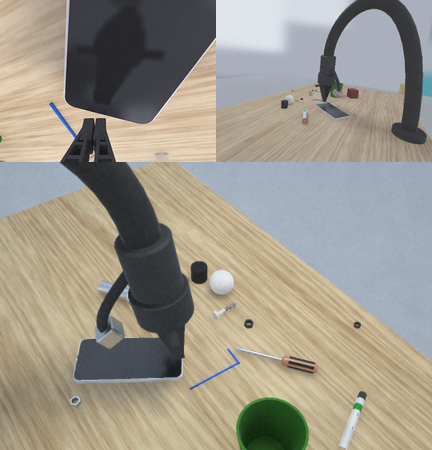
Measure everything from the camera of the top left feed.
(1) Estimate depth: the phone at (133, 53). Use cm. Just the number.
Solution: 6.7
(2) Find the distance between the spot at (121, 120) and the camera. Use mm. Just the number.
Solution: 113
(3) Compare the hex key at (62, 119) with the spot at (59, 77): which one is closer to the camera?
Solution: spot at (59, 77)
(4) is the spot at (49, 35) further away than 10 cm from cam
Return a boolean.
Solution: False
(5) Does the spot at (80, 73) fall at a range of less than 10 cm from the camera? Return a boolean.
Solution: True
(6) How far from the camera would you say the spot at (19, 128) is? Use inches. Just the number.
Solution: 5.6
